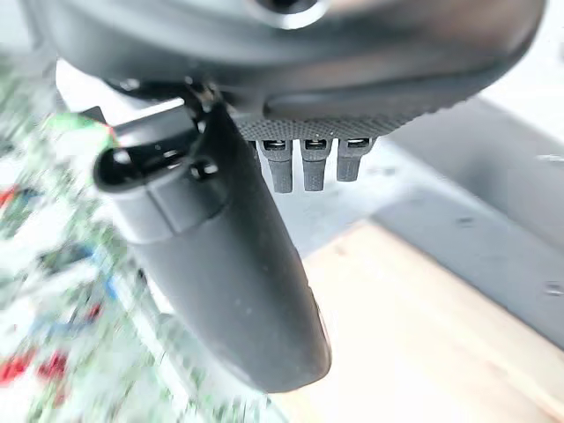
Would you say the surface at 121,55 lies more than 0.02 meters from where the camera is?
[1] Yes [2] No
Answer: 1
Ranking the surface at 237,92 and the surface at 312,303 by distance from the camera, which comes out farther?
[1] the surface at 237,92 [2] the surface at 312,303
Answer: 2
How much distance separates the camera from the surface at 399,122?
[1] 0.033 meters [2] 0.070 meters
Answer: 2
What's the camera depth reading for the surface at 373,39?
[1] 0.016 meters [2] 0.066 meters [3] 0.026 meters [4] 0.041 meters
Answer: 4
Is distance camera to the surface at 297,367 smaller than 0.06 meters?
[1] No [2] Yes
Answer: 1
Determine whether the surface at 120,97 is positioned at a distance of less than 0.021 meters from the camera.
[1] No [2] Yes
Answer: 1
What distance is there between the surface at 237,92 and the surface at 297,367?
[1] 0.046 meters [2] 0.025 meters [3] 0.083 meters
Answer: 3
